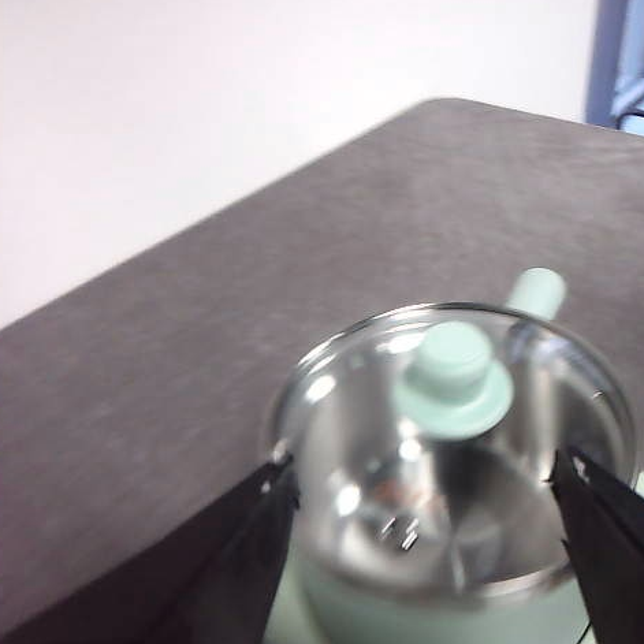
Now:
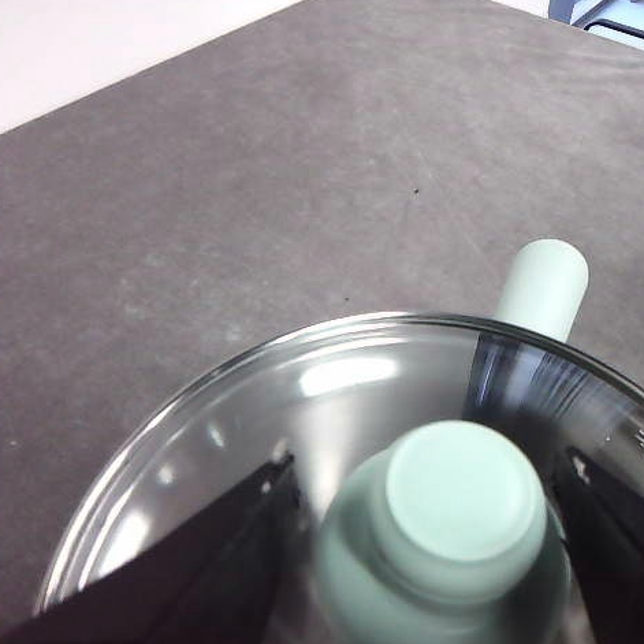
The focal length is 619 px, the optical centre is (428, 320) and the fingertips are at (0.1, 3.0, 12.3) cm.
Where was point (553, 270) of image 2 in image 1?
[539, 287]
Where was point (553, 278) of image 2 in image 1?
[538, 292]
